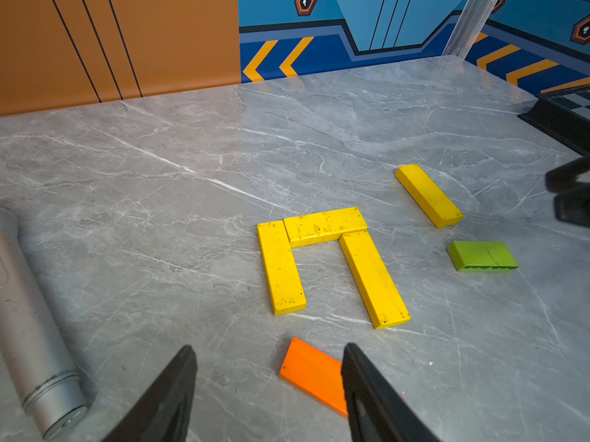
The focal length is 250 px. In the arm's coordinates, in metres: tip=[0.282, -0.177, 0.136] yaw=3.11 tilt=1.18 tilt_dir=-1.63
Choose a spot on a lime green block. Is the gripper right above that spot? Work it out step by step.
Lime green block: pixel (474, 255)
Where the gripper would land: (259, 400)
Error right in the picture ≈ 0.223 m
Error up in the picture ≈ 0.117 m
Picture right, in the arm's axes = (cos(yaw), sin(yaw)) = (cos(3.11), sin(3.11)) = (-1.000, 0.032)
Picture up, in the arm's axes = (-sin(yaw), cos(yaw)) = (-0.032, -1.000)
Move = error right * picture right + error up * picture up = 0.223 * (-1.000, 0.032) + 0.117 * (-0.032, -1.000) = (-0.227, -0.110) m
New position = tip + move = (0.282, -0.177) + (-0.227, -0.110) = (0.055, -0.287) m
Distance to move = sqrt((-0.227)^2 + (-0.110)^2) = 0.252 m
Lined up (within 0.02 m)? 0.252 >= 0.02, so no
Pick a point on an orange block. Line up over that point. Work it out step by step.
Orange block: pixel (309, 369)
Where the gripper would land: (259, 400)
Error right in the picture ≈ 0.036 m
Error up in the picture ≈ 0.017 m
Picture right, in the arm's axes = (cos(yaw), sin(yaw)) = (cos(3.11), sin(3.11)) = (-1.000, 0.032)
Picture up, in the arm's axes = (-sin(yaw), cos(yaw)) = (-0.032, -1.000)
Move = error right * picture right + error up * picture up = 0.036 * (-1.000, 0.032) + 0.017 * (-0.032, -1.000) = (-0.037, -0.016) m
New position = tip + move = (0.282, -0.177) + (-0.037, -0.016) = (0.245, -0.193) m
Distance to move = sqrt((-0.037)^2 + (-0.016)^2) = 0.040 m
Already lined up (within 0.02 m)? 0.040 >= 0.02, so no
